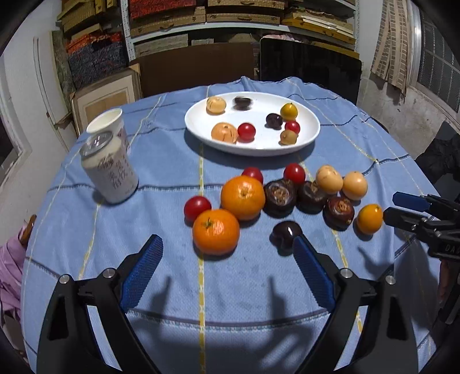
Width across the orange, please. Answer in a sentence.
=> The orange has a width of 1.7 inches.
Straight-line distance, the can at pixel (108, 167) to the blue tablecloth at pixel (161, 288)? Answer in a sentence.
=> The vector from the can to the blue tablecloth has a length of 5.9 inches.
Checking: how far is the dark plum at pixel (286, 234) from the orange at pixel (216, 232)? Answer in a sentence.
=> The distance from the dark plum to the orange is 2.7 inches.
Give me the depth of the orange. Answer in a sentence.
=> The estimated depth of the orange from the camera is 6.0 inches.
